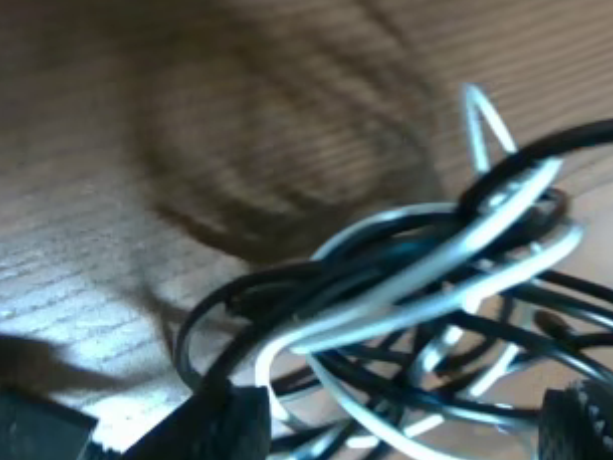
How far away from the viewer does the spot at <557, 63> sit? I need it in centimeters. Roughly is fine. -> 23
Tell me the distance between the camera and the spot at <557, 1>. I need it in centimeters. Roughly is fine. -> 22
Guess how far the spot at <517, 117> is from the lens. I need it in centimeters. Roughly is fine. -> 22
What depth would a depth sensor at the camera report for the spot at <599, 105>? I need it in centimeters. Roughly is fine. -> 24
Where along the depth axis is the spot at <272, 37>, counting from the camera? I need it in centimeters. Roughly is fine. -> 17
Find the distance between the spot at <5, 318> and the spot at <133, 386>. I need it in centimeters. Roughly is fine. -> 3
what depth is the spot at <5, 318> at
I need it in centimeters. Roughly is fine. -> 15
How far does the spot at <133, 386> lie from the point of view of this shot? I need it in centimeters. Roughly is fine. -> 17
